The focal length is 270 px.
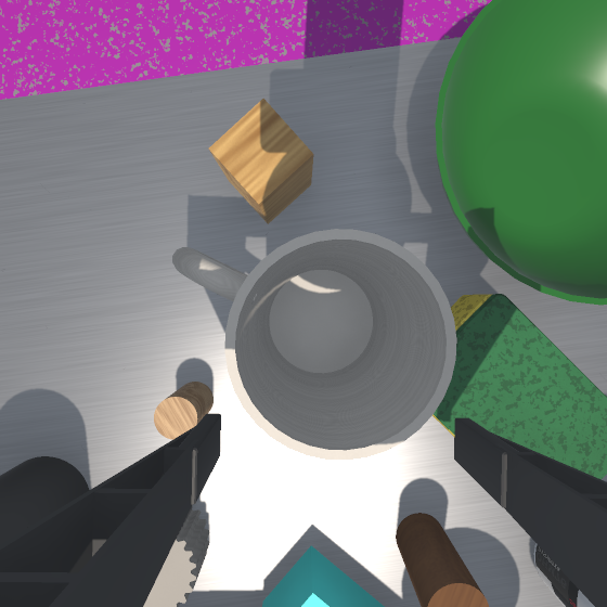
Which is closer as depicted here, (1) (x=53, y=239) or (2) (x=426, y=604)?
(2) (x=426, y=604)

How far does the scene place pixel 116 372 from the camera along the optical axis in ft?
0.548

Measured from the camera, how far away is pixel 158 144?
16.5 centimetres

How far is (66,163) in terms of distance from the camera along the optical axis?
16.5cm

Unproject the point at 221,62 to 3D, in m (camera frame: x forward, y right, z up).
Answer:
(0.165, -0.049, 0.145)

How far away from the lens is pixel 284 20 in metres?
0.164

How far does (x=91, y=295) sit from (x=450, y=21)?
273 millimetres

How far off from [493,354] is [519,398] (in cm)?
2.5

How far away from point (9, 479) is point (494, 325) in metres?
0.264

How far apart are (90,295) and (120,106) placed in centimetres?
11.5

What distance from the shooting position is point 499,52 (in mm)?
144

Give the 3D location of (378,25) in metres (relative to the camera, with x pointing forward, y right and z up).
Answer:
(0.165, 0.045, 0.167)

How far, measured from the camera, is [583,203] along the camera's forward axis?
0.534ft

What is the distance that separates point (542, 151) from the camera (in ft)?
0.532

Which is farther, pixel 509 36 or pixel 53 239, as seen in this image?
pixel 53 239

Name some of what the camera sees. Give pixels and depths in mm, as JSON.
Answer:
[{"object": "sponge", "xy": [522, 386], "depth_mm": 136}, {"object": "bowl", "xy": [531, 142], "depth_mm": 162}, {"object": "cube", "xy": [265, 160], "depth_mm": 130}, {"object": "mug", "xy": [334, 340], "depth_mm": 163}, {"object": "cylinder", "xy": [183, 410], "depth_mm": 142}]

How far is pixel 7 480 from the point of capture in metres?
0.144
